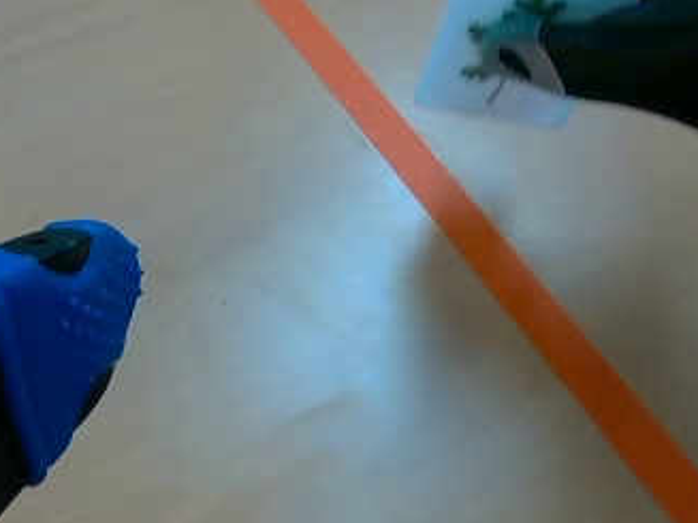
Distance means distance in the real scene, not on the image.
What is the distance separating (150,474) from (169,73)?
0.18m

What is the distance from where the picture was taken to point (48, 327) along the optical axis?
0.319 ft

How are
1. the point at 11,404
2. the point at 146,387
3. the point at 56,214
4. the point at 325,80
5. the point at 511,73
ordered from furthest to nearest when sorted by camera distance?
1. the point at 325,80
2. the point at 56,214
3. the point at 146,387
4. the point at 511,73
5. the point at 11,404

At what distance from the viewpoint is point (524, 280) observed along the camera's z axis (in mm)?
321

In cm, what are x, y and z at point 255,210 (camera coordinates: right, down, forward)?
(-3.7, -2.1, 33.7)

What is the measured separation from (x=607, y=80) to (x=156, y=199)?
0.18 meters

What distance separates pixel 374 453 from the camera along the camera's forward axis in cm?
28.8

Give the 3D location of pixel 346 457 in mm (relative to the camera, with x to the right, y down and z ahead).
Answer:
(0, 66, 288)

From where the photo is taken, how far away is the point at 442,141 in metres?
0.35

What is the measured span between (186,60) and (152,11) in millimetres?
36

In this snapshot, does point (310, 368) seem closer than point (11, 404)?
No

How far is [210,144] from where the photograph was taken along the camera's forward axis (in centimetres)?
35.4

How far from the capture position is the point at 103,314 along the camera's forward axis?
108mm

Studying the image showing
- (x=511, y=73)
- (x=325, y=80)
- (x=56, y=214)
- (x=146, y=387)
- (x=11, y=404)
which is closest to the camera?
(x=11, y=404)

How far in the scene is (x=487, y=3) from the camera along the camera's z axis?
0.840 feet

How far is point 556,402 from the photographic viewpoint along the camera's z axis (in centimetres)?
29.7

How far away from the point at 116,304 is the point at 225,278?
21.2cm

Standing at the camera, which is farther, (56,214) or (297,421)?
(56,214)

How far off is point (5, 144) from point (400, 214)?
0.17 metres

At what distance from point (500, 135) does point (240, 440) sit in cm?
16.6

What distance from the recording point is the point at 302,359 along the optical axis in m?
0.30

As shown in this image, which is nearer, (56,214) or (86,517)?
(86,517)

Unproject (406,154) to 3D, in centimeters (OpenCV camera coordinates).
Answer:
(2.4, -4.5, 35.0)
